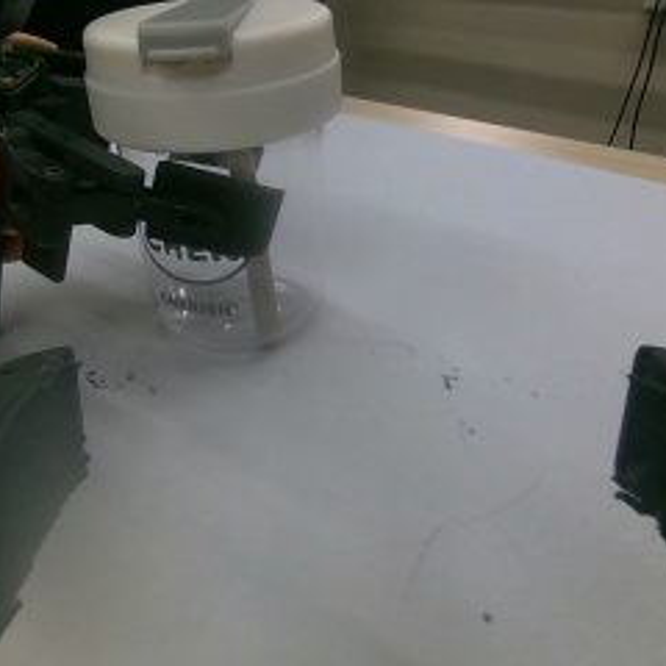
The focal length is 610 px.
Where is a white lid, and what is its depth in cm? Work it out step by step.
Location: (245, 101)
Endpoints: (88, 80), (340, 73)
Apparent size = sqrt((340 - 88)^2 + (80 - 73)^2) = 252 px
Real size: about 7.5 cm
Depth = focal length * real size / apparent size = 610 * 7.5 / 252 = 18.2 cm
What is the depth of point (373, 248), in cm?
29.5
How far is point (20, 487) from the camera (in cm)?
7.2
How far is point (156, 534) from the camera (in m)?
0.172
